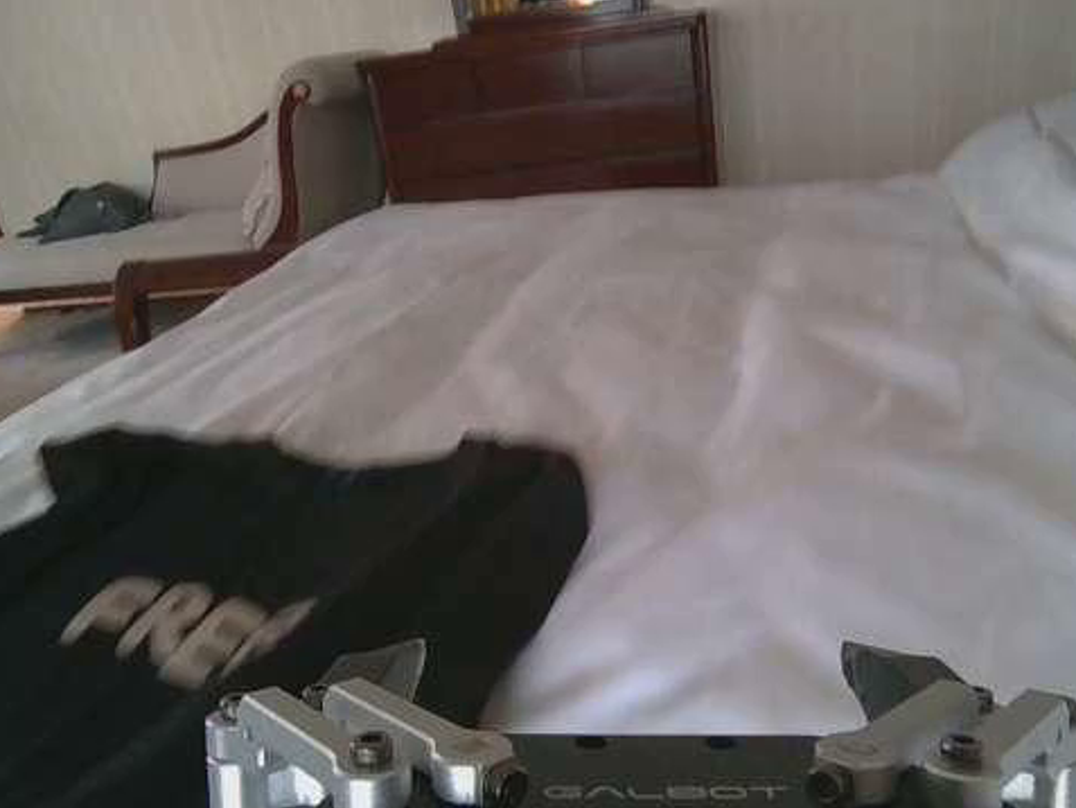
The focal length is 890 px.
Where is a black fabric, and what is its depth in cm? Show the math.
Position in the image: (89, 211)
Endpoints: (35, 219), (146, 201)
Span in the image = sqrt((146 - 35)^2 + (219 - 201)^2) = 112 px
Actual span: about 43.2 cm
Distance from the camera = focal length * actual span / span in the image = 890 * 43.2 / 112 = 343.3 cm
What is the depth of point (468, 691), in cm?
41.6
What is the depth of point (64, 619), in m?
0.506
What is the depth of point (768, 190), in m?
1.396
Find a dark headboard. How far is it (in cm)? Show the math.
Position in the image: (594, 104)
Endpoints: (376, 114), (709, 94)
Span in the image = sqrt((709 - 376)^2 + (114 - 94)^2) = 334 px
Actual span: about 109.0 cm
Distance from the camera = focal length * actual span / span in the image = 890 * 109.0 / 334 = 290.4 cm
